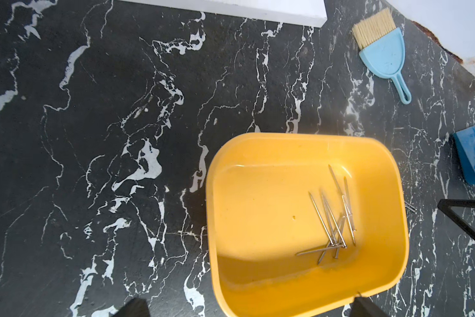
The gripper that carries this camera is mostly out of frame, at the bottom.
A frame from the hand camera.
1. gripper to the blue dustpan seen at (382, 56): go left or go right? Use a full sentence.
To bring the tool in line with the blue dustpan seen at (382, 56), nudge it right.
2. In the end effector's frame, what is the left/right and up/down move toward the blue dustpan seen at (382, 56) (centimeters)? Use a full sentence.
In gripper coordinates, pointing the fingers straight at the blue dustpan seen at (382, 56) calls for a shift of 22.9 cm right and 11.0 cm up.
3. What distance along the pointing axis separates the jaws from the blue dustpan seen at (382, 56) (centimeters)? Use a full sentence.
Projected onto the approach axis, the distance from the fingertips to the blue dustpan seen at (382, 56) comes to 36.4 cm.
